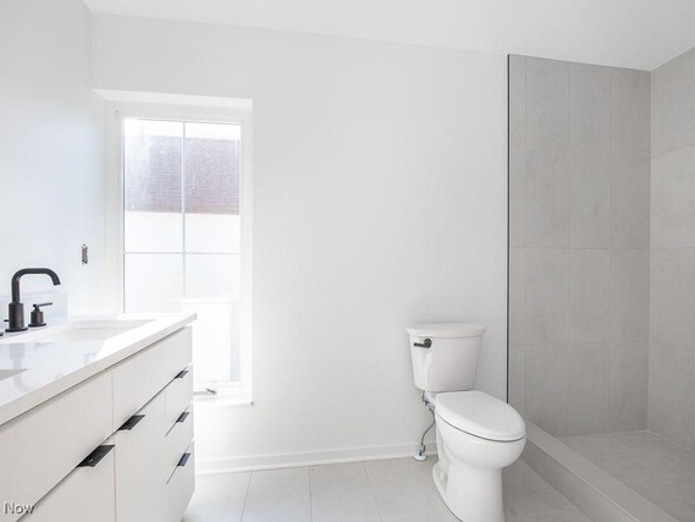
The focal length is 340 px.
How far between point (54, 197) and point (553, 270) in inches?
104

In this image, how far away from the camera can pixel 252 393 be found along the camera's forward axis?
1.86 m

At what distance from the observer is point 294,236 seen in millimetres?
1882

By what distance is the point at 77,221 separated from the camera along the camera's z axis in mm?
1660

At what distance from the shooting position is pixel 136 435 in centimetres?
98

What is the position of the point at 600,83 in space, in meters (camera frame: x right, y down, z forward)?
(1.60, -1.12, 2.11)

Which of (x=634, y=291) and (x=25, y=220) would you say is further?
(x=634, y=291)

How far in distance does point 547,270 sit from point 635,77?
1397mm

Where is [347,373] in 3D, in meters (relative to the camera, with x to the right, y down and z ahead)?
(0.00, 0.64, 1.93)

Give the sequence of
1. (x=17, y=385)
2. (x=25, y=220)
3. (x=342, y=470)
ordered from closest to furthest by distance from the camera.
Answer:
(x=17, y=385) → (x=25, y=220) → (x=342, y=470)

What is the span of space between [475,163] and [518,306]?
2.98 feet

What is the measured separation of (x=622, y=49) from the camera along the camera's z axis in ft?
6.47

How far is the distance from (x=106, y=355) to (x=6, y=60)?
4.00 feet

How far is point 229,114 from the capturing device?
196 centimetres

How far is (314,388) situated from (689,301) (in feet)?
7.38

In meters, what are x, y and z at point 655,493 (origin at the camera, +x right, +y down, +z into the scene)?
(1.51, 1.14, 1.63)

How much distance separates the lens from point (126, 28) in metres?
1.77

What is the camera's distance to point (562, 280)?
6.86 ft

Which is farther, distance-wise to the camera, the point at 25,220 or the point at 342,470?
the point at 342,470

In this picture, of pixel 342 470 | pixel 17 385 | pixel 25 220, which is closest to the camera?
pixel 17 385

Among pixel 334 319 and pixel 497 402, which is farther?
pixel 334 319

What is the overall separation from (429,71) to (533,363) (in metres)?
1.86

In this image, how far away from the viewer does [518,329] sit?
6.76 ft
